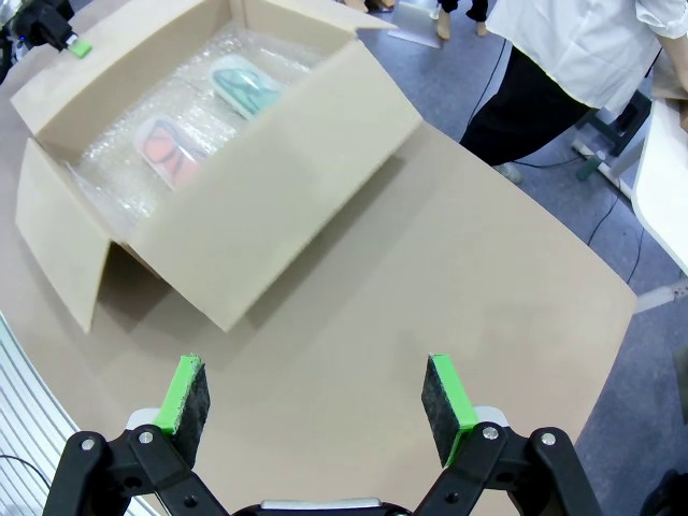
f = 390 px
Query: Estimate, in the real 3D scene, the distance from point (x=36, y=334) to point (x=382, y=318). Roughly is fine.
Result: 44cm
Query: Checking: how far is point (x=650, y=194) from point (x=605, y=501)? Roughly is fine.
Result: 131cm
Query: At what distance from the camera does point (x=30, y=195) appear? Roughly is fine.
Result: 35cm
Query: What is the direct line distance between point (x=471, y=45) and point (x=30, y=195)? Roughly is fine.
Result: 210cm
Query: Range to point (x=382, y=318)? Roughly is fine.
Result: 42cm
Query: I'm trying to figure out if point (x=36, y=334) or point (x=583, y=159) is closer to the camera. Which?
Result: point (x=36, y=334)
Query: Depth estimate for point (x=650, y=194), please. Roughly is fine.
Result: 53cm
